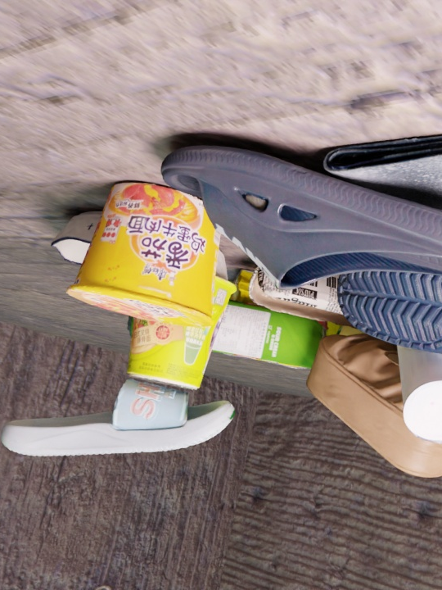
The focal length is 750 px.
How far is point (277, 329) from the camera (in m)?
1.024
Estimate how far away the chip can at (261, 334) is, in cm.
92.3
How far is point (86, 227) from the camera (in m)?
0.855
